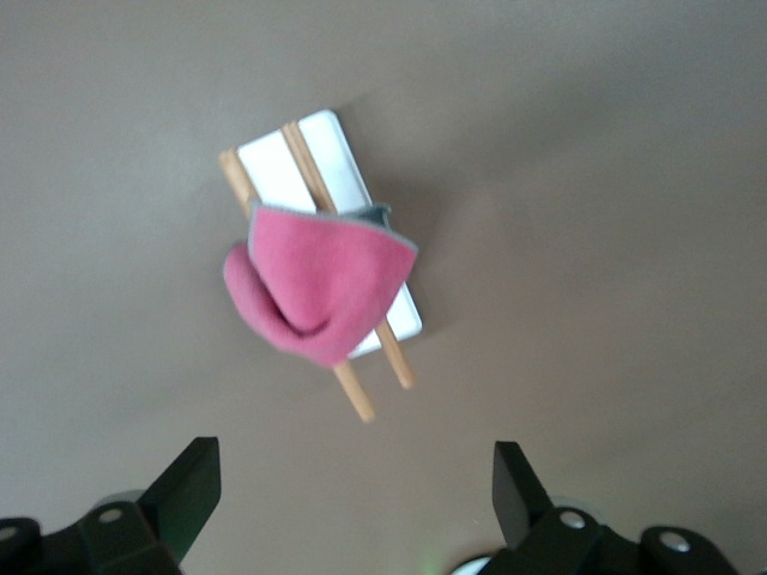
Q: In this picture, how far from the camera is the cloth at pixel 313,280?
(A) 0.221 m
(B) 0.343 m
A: B
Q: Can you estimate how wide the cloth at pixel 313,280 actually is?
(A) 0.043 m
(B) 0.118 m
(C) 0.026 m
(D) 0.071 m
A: B
